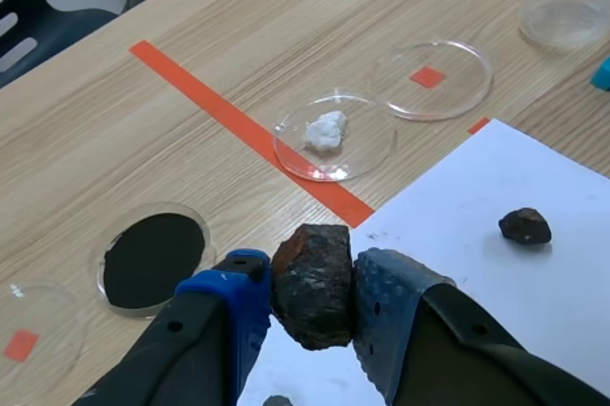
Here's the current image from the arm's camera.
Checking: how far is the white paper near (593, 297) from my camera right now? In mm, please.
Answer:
Approx. 288 mm
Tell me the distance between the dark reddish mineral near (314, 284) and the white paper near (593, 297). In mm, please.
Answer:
Approx. 226 mm
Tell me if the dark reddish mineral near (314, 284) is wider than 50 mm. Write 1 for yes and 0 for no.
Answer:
0
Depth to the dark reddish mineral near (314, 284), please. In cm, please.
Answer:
Approx. 14 cm
